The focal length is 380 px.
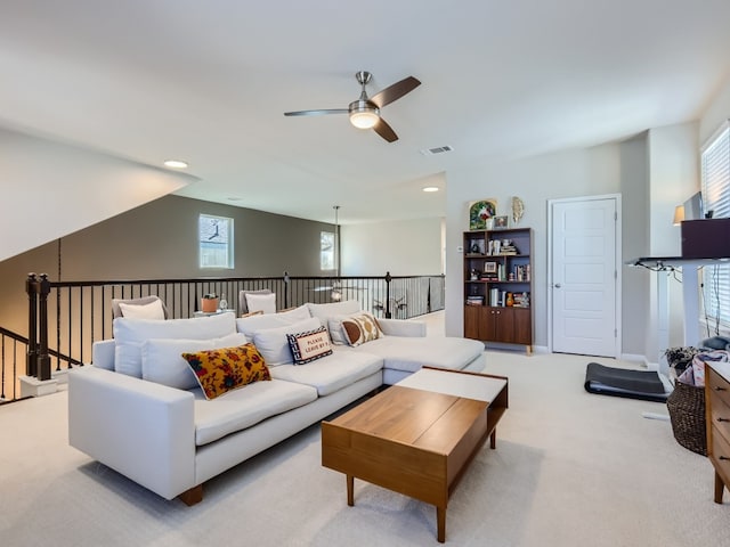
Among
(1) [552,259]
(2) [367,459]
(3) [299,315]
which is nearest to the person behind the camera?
(2) [367,459]

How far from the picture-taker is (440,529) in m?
1.56

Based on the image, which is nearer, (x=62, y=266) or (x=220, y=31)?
(x=220, y=31)

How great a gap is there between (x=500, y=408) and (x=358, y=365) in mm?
1081

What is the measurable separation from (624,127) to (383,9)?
329cm

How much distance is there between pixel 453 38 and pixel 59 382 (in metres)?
4.56

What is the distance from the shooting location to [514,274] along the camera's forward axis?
517 cm

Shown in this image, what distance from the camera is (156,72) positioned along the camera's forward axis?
271 centimetres

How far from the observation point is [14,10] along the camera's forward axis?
2033 mm

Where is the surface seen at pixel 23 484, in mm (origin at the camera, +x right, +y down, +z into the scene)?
(-1815, 1124, 2000)

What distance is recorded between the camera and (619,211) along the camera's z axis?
463 cm

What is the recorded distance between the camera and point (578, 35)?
2.38 meters

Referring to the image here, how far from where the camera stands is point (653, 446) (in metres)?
2.44

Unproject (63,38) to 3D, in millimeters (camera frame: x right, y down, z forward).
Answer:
(-1821, -1421, 2271)

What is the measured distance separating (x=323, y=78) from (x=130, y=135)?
234 cm

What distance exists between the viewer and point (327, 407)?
2674mm

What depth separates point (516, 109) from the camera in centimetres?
349

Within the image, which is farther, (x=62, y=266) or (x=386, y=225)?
(x=386, y=225)

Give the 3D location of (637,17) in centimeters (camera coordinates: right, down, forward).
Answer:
(161, -151, 222)

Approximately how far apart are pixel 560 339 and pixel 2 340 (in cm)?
748

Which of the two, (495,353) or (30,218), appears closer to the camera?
(30,218)

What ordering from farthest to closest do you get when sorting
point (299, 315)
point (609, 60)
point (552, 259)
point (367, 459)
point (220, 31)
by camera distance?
point (552, 259)
point (299, 315)
point (609, 60)
point (220, 31)
point (367, 459)

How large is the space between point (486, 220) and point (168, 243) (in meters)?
5.52
